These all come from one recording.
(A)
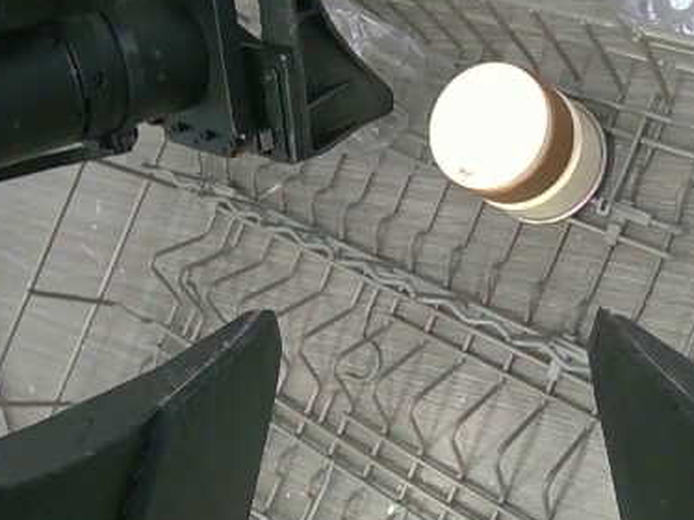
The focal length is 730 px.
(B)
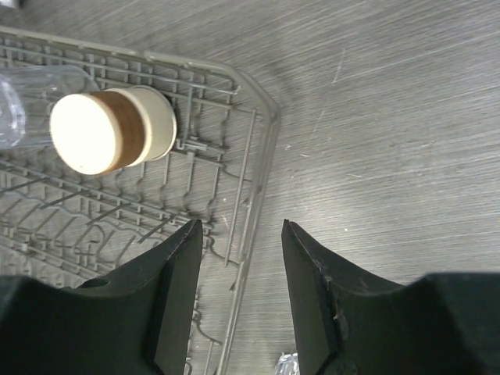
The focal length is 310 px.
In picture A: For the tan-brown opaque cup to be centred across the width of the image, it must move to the left.
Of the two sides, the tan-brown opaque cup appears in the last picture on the left.
